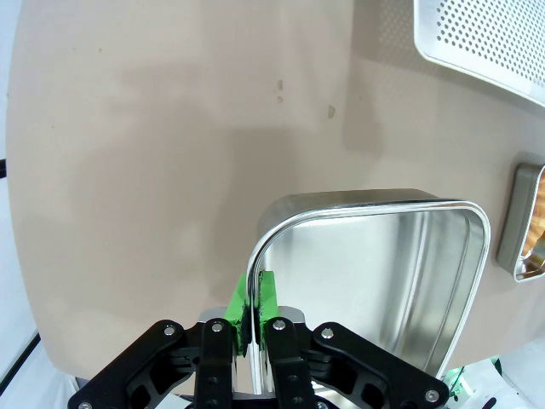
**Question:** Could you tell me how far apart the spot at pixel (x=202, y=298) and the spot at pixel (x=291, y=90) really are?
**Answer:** 25.0 cm.

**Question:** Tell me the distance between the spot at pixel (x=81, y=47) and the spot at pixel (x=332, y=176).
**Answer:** 30.4 cm.

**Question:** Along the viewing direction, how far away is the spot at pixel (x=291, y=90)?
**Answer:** 29.0 cm.

